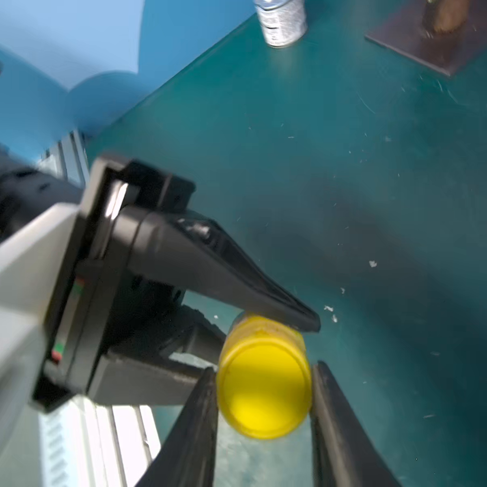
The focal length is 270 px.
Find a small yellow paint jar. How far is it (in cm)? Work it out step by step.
Location: (259, 335)
Edges: (218, 377), (310, 377)
Size in the image = 310 - 218 = 92 px
True size ≈ 3.0 cm
Distance from the camera = focal length * true size / size in the image = 270 * 3.0 / 92 = 8.8 cm
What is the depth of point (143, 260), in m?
0.10
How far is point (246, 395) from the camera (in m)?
0.09
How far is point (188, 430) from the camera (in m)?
0.07
